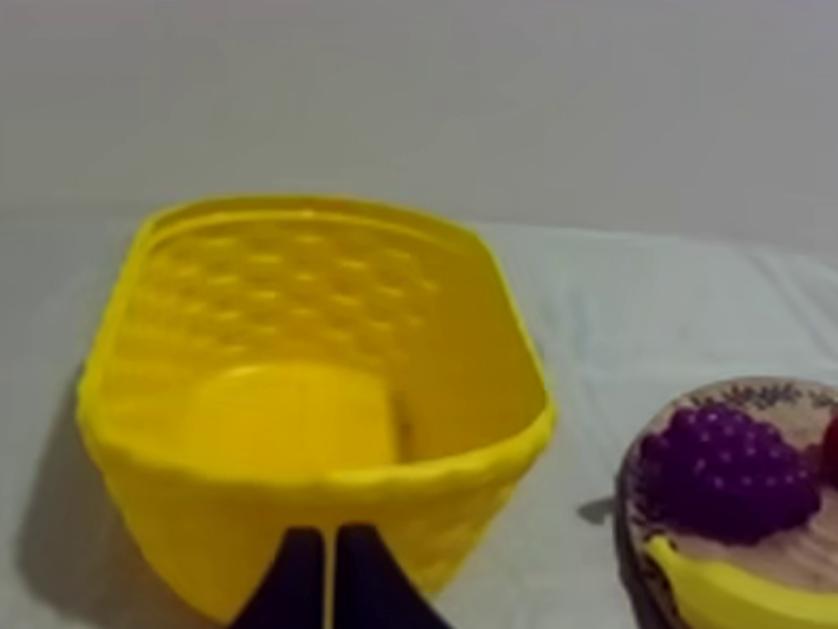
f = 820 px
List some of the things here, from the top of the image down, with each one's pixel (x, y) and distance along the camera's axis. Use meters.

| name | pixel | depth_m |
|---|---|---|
| yellow plastic basket | [258, 368] | 0.511 |
| purple toy grapes | [722, 473] | 0.389 |

